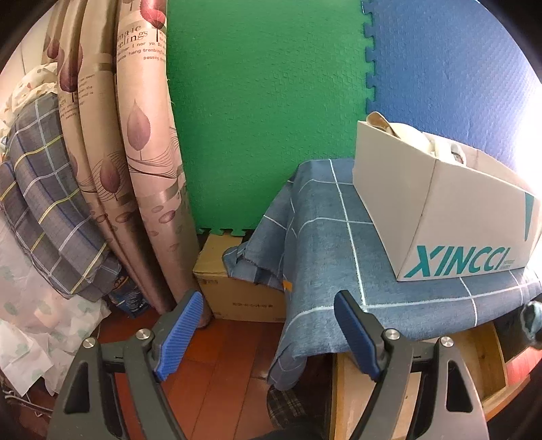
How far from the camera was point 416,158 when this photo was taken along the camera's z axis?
0.12m

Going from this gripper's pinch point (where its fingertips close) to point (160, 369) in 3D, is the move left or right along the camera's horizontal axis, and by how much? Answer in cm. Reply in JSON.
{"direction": "left", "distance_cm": 3.9}

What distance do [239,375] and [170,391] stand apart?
227 mm

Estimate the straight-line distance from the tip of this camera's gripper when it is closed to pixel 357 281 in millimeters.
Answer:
86

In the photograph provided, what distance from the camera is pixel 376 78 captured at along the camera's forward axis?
14.21 inches

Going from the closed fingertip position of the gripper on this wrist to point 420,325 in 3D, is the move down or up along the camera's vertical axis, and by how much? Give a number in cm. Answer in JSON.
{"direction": "down", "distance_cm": 3.7}

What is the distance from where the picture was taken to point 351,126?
1.504 feet

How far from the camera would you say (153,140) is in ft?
1.04

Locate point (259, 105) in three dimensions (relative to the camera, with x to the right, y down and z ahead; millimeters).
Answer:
(-21, -327, 462)

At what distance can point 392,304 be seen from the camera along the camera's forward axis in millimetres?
141

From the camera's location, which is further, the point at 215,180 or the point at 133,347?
the point at 215,180

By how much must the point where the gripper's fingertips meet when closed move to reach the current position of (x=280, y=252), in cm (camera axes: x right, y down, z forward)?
(3.0, 0.8, 34.6)

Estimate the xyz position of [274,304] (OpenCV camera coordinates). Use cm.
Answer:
(2.0, 20.3, 57.7)

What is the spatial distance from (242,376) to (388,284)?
1.750 feet

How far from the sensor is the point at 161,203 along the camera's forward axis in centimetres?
38.7

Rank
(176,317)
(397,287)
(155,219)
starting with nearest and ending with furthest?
(176,317) → (397,287) → (155,219)

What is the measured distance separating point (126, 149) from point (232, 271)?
36.0 cm

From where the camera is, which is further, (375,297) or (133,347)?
(375,297)

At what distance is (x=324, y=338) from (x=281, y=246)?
13.77 inches

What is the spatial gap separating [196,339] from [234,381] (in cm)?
19.3

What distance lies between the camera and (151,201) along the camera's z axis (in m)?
0.37

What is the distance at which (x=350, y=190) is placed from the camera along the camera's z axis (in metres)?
0.32

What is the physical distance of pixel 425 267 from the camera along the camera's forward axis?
5.72 inches

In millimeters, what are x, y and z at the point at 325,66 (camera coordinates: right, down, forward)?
(139, -407, 374)

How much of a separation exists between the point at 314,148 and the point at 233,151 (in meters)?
0.22

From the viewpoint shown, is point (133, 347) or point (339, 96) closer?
point (133, 347)

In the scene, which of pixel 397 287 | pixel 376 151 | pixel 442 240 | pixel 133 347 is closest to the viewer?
pixel 133 347
